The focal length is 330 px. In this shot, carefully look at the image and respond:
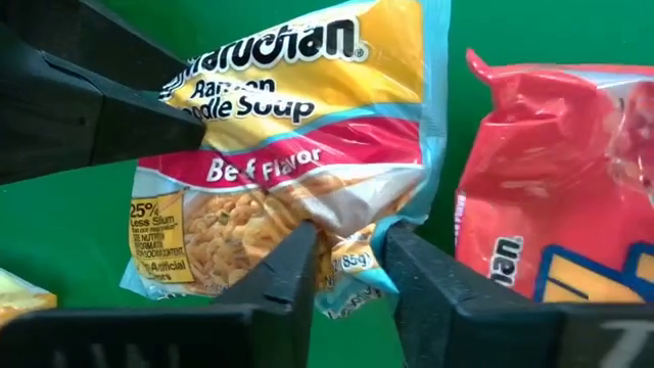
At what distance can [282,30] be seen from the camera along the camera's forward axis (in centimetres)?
11.2

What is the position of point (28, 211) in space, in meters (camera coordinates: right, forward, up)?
(-0.187, 0.208, -0.017)

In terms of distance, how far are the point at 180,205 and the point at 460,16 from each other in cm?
13.1

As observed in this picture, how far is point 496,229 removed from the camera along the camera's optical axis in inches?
3.63

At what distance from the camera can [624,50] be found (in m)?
0.118

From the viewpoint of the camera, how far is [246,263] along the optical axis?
10.6 centimetres

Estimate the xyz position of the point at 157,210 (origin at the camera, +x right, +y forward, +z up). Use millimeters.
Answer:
(-61, 122, -9)

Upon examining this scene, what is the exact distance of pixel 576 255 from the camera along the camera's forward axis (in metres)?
0.083

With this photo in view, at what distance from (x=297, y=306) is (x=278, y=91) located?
70 millimetres

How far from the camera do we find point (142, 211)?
125 mm

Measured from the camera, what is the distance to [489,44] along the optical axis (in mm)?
130

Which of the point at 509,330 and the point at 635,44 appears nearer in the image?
the point at 509,330

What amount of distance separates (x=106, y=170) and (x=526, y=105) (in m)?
0.204

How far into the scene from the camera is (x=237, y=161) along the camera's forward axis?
0.371ft

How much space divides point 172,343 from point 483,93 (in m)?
0.134

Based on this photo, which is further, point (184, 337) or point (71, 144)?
point (71, 144)

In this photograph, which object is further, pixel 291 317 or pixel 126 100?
pixel 126 100
